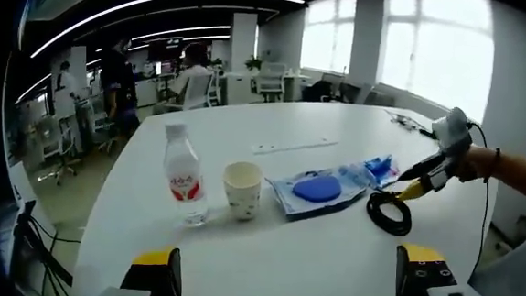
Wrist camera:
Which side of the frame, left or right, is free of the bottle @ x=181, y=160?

right

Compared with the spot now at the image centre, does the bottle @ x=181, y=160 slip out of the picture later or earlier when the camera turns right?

earlier

